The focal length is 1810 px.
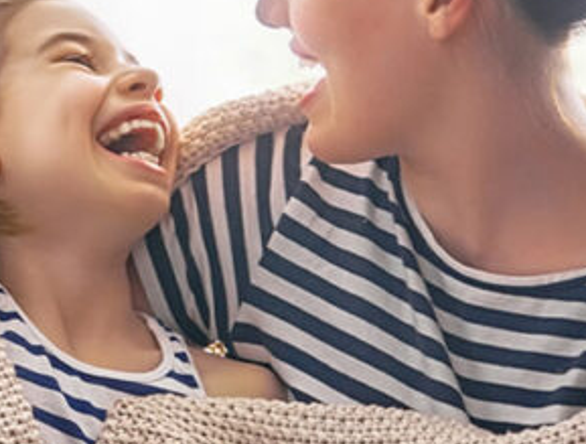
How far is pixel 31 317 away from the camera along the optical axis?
141cm

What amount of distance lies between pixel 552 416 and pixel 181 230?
34cm

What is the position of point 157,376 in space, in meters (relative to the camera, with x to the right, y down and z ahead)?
(-0.10, 0.12, 1.39)

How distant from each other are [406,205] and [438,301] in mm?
85

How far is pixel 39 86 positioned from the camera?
1.42 metres

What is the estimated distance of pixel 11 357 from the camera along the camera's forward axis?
1339 millimetres

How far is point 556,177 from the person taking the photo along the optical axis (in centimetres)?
141

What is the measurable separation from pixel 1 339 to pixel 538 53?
1.52 ft

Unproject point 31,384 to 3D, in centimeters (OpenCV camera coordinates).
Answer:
(-19, 12, 134)

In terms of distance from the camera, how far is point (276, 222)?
57.9 inches

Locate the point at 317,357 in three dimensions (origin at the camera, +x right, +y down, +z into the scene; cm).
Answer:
(2, 11, 143)

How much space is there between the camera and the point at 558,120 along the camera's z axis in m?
1.41

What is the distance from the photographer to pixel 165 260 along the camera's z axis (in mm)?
1479

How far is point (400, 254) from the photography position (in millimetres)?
1429

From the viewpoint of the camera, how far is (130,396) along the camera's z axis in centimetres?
135

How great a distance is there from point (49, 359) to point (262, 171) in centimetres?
25

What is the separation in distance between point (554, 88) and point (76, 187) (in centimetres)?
38

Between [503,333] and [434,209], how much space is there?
119mm
